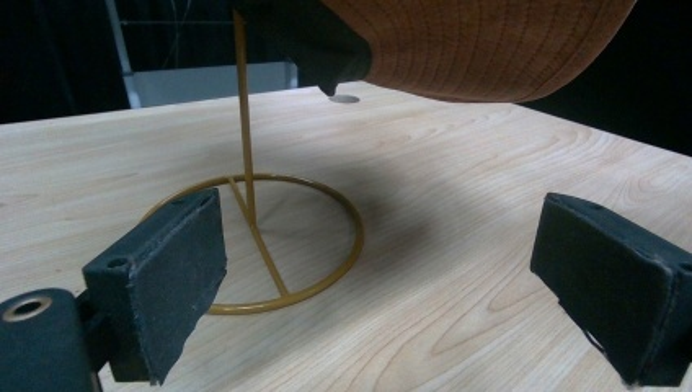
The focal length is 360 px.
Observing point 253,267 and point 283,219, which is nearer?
point 253,267

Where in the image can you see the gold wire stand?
[252,211]

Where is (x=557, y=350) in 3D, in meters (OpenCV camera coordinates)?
(0.110, 0.080, 0.183)

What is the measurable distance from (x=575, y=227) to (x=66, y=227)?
306 mm

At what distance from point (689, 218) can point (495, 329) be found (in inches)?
9.91

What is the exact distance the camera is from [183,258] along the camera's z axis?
0.077 m

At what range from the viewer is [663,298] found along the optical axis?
0.197 feet

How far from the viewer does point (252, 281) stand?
0.703ft

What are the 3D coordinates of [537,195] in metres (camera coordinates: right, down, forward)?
(0.178, -0.001, 0.328)

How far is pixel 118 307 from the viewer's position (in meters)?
0.062

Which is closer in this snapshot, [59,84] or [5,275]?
[5,275]

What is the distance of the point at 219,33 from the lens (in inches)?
68.46

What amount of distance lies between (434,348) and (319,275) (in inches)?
3.15

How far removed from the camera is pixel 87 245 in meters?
0.236

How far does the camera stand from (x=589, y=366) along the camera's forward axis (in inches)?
6.92

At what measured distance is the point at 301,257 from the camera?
0.236m

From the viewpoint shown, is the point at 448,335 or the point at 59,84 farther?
the point at 59,84

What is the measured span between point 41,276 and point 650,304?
0.919ft
